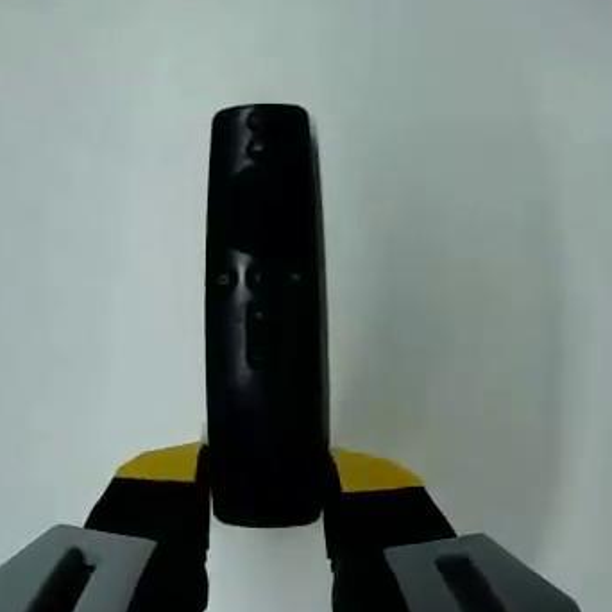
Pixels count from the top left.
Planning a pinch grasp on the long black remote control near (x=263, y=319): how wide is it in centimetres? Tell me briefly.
4 cm
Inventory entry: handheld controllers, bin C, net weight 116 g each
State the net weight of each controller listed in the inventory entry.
116 g each
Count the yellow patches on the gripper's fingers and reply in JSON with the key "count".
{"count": 2}
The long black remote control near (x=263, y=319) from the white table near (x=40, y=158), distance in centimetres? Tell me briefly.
About 14 cm.
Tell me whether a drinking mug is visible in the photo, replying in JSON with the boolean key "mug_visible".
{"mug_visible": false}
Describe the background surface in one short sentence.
The background is a plain, pale, mostly empty surface.
